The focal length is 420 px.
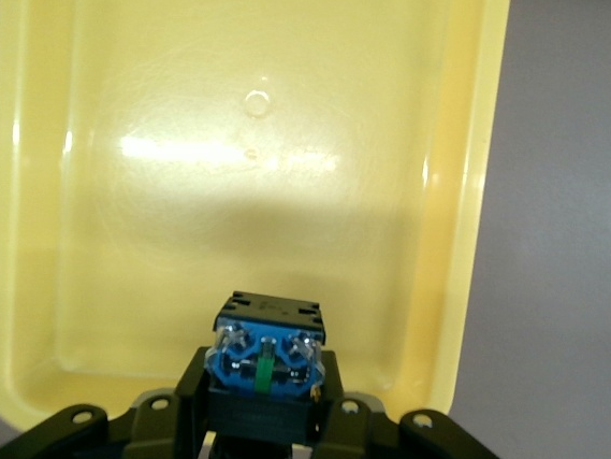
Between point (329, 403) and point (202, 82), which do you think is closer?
point (329, 403)

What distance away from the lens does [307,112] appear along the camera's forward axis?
249 mm

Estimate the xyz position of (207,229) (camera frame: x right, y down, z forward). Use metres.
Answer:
(-0.059, 0.000, 0.249)

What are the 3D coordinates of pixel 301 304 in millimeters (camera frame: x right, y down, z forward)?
(-2, 27, 153)

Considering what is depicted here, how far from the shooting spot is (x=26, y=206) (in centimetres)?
21.6

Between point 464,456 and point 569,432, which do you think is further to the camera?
point 569,432

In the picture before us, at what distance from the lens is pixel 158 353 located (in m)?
0.253

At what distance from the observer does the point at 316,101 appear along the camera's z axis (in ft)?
0.815

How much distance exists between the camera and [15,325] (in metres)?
0.220

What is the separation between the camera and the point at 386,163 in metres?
0.257

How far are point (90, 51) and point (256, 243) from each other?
14.6cm

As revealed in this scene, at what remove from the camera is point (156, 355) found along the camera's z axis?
25.3cm

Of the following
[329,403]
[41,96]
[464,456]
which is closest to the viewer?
[464,456]

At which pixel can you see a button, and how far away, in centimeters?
(265, 361), 12.7 centimeters

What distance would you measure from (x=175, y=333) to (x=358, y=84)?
0.188 meters

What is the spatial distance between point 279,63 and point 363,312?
0.160 meters

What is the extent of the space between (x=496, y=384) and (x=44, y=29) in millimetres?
348

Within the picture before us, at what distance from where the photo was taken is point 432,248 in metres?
0.255
